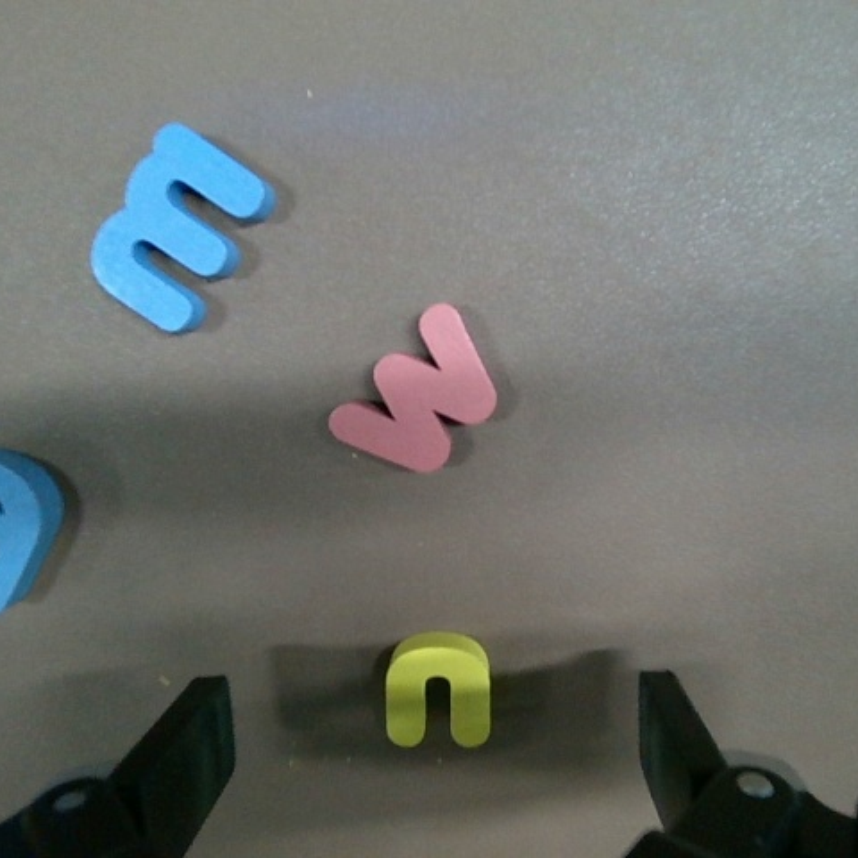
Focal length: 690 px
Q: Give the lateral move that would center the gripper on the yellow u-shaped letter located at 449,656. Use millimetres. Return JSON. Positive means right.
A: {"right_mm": 3}
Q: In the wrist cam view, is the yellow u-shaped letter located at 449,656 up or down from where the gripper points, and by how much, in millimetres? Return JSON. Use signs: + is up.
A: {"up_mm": 11}
